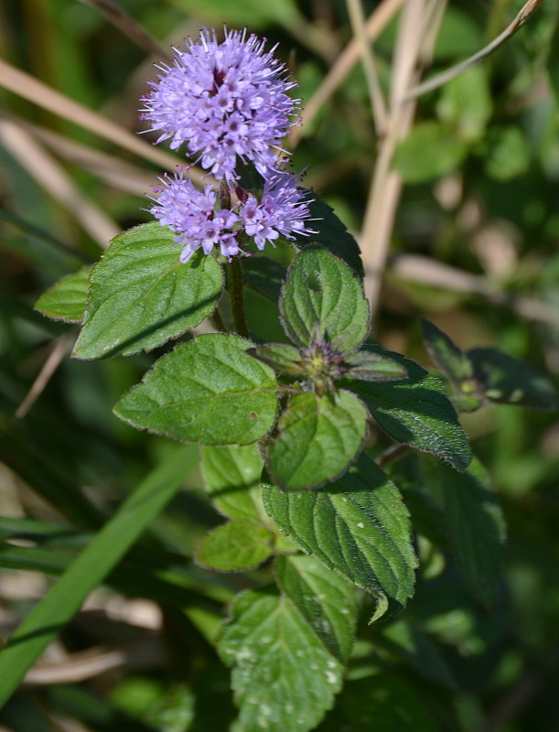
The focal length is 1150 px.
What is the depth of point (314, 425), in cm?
15.5
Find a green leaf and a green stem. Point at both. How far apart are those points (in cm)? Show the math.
Green leaf: at (204, 393), depth ≈ 15.8 cm
Green stem: at (237, 296), depth ≈ 16.5 cm
Offset in the image plane ≈ 1.5 cm
Depth offset = 16.5 - 15.8 = 0.7 cm
Total distance = √(offset in the image plane² + depth offset²) = √(1.5² + 0.7²) = 1.7 cm
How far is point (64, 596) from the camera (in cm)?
19.2
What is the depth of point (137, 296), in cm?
15.9
